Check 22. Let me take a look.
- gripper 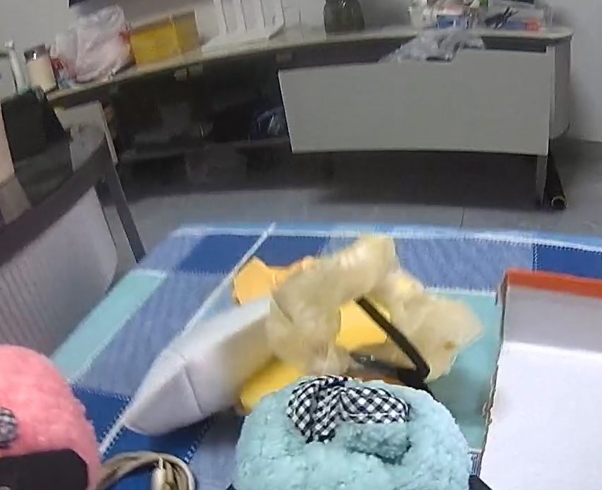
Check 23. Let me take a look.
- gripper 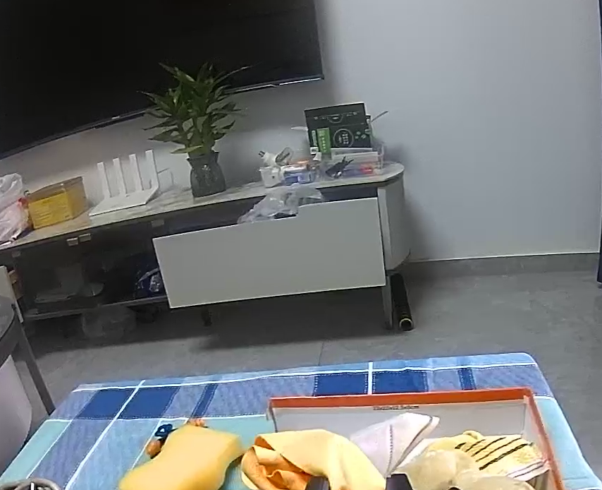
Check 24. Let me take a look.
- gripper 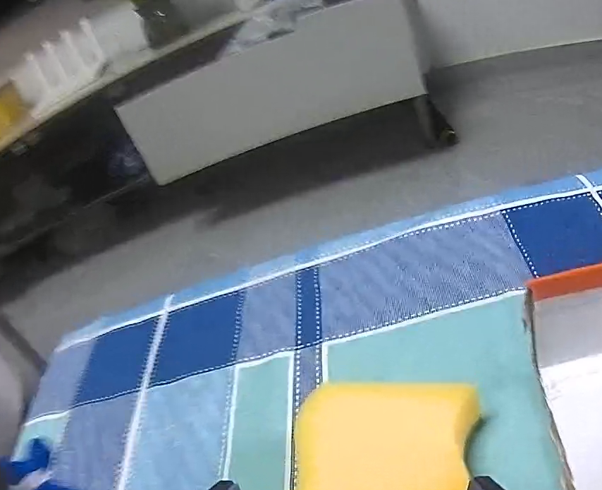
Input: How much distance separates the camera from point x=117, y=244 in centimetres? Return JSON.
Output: {"estimate_cm": 143.8}
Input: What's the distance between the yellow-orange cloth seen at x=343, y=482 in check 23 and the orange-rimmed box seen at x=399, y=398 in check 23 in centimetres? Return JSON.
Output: {"estimate_cm": 31.7}
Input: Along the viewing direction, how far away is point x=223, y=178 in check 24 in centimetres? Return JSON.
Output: {"estimate_cm": 149.4}
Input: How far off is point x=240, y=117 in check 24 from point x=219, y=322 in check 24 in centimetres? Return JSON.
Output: {"estimate_cm": 81.4}
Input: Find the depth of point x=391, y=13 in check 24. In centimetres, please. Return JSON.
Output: {"estimate_cm": 94.8}
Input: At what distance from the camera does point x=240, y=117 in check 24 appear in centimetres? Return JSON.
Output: {"estimate_cm": 107.0}
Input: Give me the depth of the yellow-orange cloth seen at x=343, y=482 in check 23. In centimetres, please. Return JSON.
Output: {"estimate_cm": 13.0}
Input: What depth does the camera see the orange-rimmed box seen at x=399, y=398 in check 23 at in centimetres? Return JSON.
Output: {"estimate_cm": 43.1}
